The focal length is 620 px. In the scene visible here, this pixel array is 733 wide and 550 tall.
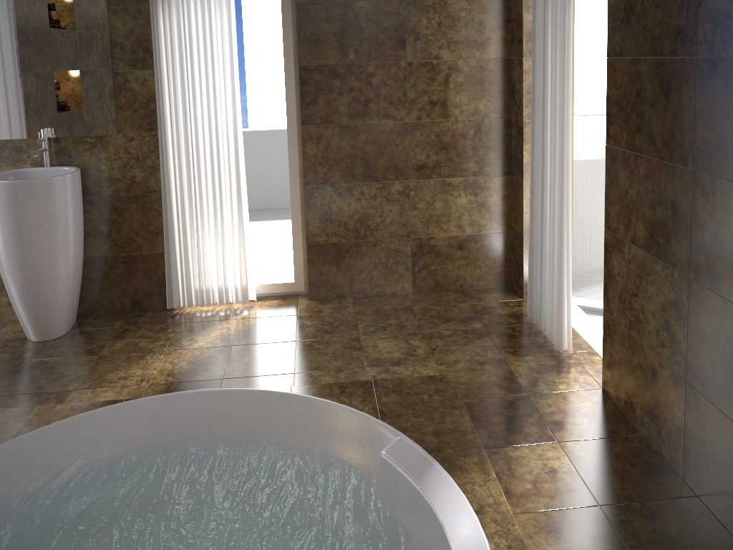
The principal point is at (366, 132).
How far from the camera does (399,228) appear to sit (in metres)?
3.76

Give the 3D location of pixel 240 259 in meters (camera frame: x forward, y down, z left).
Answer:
(3.64, 0.75, 0.74)

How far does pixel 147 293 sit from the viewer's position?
145 inches

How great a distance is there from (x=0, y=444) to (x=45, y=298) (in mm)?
1113

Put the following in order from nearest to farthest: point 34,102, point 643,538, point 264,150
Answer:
1. point 643,538
2. point 34,102
3. point 264,150

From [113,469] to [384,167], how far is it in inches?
82.3

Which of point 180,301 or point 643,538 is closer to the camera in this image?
point 643,538

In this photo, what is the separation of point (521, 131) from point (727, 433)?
6.43ft

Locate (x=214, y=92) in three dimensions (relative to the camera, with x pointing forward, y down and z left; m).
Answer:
(3.53, -0.23, 0.87)

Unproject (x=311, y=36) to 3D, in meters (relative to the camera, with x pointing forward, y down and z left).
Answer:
(3.58, -0.55, 0.32)

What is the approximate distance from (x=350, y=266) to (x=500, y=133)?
1217mm

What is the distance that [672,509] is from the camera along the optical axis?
6.47 feet

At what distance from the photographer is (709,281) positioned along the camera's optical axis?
75.3 inches

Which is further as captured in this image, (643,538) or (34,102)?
(34,102)

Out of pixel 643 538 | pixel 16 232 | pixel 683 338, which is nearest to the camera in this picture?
pixel 643 538

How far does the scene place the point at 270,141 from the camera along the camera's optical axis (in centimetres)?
621

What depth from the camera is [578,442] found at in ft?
7.62

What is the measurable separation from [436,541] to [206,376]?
5.05 feet

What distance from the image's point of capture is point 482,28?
3.66 metres

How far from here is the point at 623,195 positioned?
7.97ft

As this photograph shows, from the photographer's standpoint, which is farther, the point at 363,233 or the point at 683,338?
the point at 363,233

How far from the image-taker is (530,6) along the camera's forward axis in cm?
347

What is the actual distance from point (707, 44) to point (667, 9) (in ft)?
0.82
